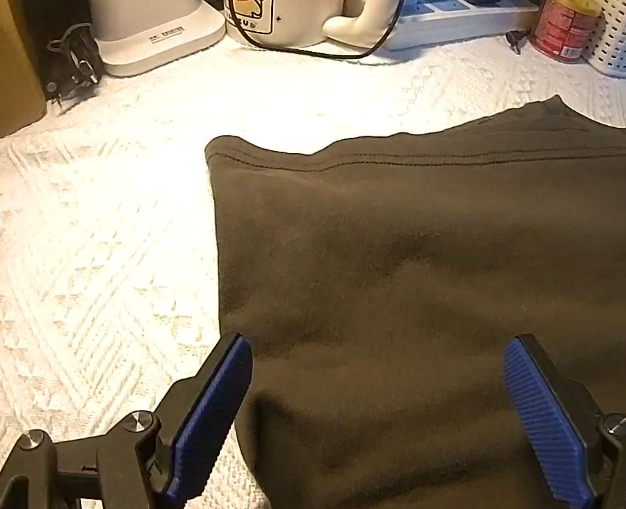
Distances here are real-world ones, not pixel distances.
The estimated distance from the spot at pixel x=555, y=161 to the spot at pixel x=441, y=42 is one hundred forty-eight millimetres.
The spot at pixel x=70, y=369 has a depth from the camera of one hundred forty-eight millimetres.
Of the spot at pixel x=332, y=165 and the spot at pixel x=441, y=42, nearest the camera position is the spot at pixel x=332, y=165.
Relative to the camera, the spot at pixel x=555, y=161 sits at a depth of two hundred eleven millimetres.
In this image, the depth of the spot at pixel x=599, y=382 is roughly one hundred forty millimetres.
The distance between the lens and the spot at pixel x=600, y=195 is one hundred ninety-eight millimetres.
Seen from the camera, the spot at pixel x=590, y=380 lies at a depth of one hundred forty-one millimetres.
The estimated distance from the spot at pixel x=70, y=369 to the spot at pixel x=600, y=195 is two hundred ninety-two millimetres.
